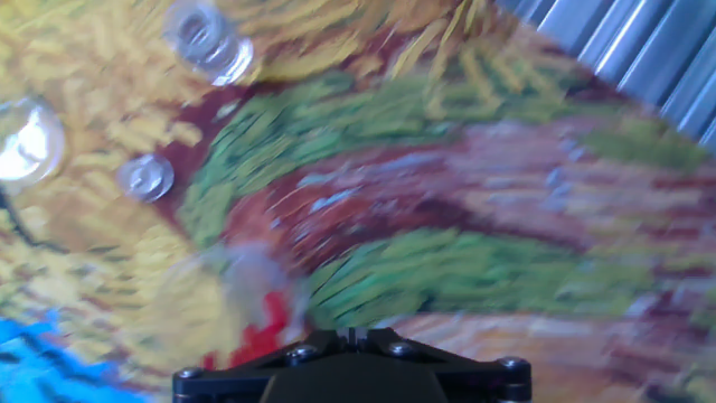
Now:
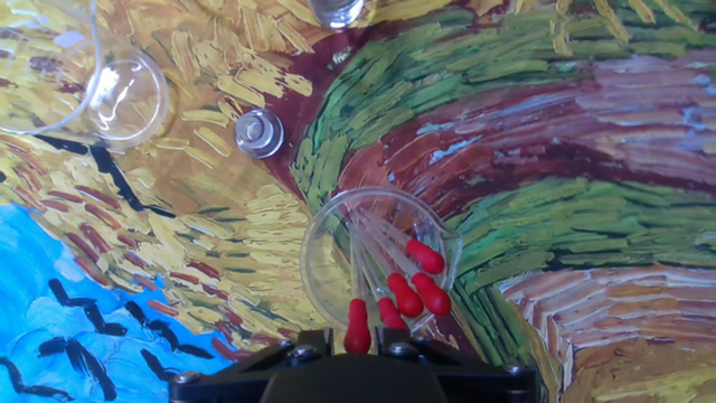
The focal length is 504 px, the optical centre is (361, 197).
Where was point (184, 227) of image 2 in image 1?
[75, 264]
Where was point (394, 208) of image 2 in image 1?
[277, 252]
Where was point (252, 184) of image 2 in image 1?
[140, 225]
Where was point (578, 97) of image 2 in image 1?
[451, 157]
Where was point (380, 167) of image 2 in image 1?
[265, 213]
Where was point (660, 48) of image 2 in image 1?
[528, 114]
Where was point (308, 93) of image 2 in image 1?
[195, 142]
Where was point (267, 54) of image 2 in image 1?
[157, 104]
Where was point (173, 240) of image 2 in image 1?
[66, 275]
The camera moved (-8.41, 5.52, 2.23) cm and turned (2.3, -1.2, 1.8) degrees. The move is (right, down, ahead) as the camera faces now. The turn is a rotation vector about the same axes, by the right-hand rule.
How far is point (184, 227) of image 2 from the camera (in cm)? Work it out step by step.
Match in image 1: (75, 264)
Lens distortion: small
Without the rotation = (75, 264) rotated by (-2.3, 1.2, -1.8) degrees = (90, 293)
Disparity in x = 90 - 184 = -94 px
Pixels from centre = 90 - 361 = -271 px
Depth = (focal length · move right - pixels from centre · move ahead) / disparity = (504 · (-8.41) - (-271) · 2.23) / (-94) = (-4238.64 - (-604.33)) / (-94) = -3634.31 / (-94) = 38.7 cm
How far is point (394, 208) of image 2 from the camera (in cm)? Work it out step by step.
Match in image 1: (277, 252)
Lens distortion: small
Without the rotation = (277, 252) rotated by (-2.3, 1.2, -1.8) degrees = (289, 275)
Disparity in x = 289 - 394 = -105 px
Pixels from centre = 289 - 361 = -72 px
Depth = (focal length · move right - pixels from centre · move ahead) / disparity = (504 · (-8.41) - (-72) · 2.23) / (-105) = (-4238.64 - (-160.56)) / (-105) = -4078.08 / (-105) = 38.8 cm
